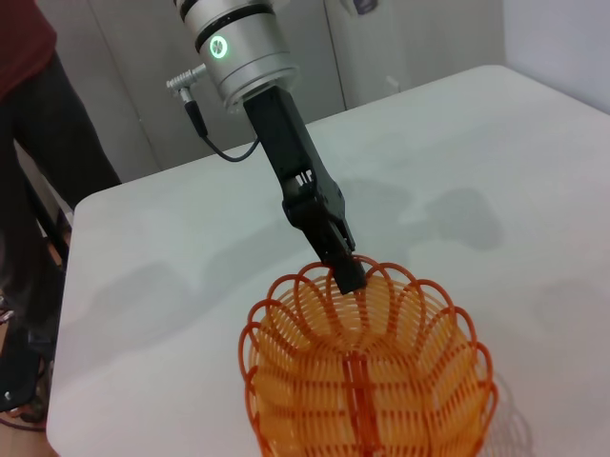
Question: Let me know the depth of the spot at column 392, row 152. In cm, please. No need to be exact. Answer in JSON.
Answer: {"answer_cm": 67}

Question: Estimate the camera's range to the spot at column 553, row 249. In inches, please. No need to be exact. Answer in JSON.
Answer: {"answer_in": 19}

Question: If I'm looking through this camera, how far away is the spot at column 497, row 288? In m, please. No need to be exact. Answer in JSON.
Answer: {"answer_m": 0.46}

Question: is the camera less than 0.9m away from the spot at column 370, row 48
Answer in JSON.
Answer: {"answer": false}

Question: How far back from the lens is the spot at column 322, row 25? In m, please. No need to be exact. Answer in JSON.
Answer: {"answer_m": 1.81}

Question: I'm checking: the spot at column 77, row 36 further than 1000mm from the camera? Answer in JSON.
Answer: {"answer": true}

